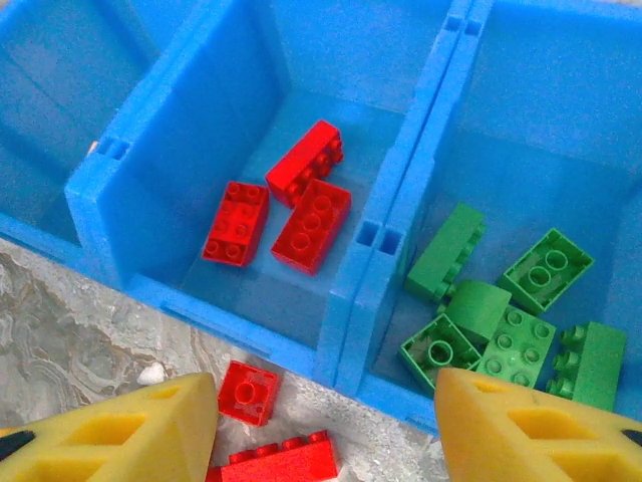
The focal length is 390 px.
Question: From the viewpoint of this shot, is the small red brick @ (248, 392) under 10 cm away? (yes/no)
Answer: no

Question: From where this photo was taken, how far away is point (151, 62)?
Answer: 38.2 cm

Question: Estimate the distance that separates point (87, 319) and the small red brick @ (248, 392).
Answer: 14.6 cm

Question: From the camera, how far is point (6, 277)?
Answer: 32.0 cm

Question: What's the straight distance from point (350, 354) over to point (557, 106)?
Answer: 22.1 cm

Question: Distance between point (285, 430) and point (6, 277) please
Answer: 26.3 cm

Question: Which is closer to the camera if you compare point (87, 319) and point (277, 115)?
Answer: point (87, 319)

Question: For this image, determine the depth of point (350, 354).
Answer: 18.2 cm

